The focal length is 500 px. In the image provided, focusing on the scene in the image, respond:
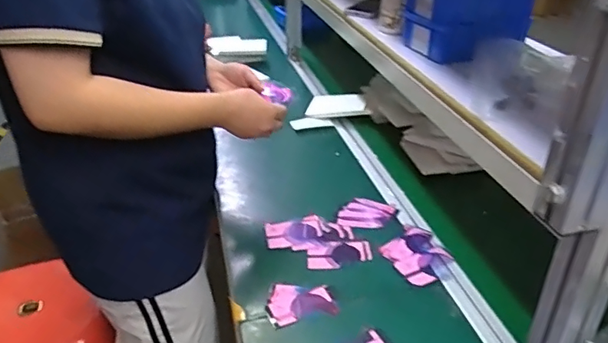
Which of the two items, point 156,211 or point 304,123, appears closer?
point 156,211

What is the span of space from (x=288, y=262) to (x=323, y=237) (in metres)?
0.075

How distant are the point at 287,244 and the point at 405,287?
7.66 inches

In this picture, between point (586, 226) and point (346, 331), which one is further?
point (346, 331)

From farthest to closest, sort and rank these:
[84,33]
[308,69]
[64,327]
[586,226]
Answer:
1. [308,69]
2. [64,327]
3. [84,33]
4. [586,226]

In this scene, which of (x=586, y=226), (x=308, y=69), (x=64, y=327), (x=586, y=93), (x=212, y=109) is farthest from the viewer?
(x=308, y=69)

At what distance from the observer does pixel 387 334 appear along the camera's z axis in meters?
0.634

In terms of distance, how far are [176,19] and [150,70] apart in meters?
0.092

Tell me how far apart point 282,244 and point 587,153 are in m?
0.496

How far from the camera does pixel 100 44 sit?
0.610 meters

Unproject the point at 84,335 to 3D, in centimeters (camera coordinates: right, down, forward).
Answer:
(-46.2, 34.6, 105.4)

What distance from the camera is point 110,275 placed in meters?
0.780

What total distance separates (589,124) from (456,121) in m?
0.315

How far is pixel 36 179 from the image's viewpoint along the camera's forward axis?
30.16 inches

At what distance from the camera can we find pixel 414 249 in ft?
2.540

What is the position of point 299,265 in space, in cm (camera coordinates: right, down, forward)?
(-0.6, 14.0, 74.6)

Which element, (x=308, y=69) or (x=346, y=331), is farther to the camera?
(x=308, y=69)

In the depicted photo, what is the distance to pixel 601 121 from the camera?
35.9 cm

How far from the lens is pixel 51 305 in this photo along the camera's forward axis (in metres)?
1.043

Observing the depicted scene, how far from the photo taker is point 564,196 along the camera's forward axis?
1.298 ft

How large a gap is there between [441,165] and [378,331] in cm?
42.4

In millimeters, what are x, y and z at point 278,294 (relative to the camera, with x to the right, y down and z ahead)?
(-35, 170, 688)

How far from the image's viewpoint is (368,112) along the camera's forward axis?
1133 mm
